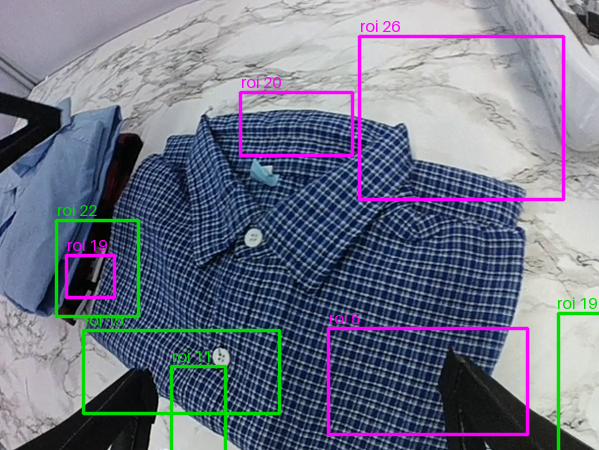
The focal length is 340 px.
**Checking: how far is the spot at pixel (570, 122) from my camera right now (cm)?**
15.7cm.

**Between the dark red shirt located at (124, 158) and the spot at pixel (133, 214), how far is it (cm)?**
11.0cm.

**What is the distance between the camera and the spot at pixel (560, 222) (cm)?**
17.7cm.

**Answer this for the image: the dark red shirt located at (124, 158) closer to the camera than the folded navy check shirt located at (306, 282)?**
No.

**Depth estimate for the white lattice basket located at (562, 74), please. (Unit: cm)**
14.1cm.

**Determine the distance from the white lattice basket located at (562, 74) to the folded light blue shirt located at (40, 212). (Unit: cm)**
43.2cm.

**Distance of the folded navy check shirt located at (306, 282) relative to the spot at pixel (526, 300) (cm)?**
13.6cm.

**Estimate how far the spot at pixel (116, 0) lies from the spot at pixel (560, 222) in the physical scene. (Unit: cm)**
67.9cm.

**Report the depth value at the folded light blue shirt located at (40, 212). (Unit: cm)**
26.7cm.

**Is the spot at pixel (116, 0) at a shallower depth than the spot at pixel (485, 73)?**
No.

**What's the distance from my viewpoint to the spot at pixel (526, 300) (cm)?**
17.2cm.

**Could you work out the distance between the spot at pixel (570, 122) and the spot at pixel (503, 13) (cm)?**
15.1cm.

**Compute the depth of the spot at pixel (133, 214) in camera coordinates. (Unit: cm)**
24.5cm.

